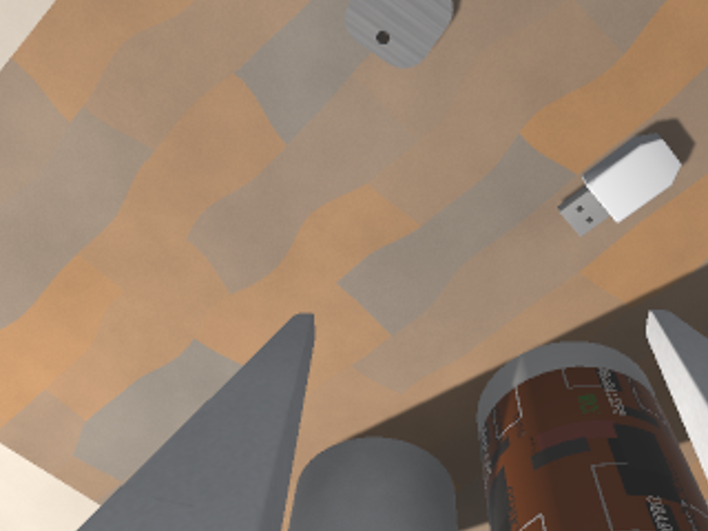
Camera distance of the plug at column 622, row 182? No need to be exact. approximately 0.21 m
is the spot at pixel column 315, row 514 nearer to camera compared to the bottle at column 600, row 514
Reply YES or NO. NO
Does the spot at pixel column 89, row 58 sit beyond the 0.12 m mark from the camera? Reply YES or NO. YES
What's the distance from my viewpoint to the spot at pixel column 483, row 361? No need to be exact. approximately 0.26 m
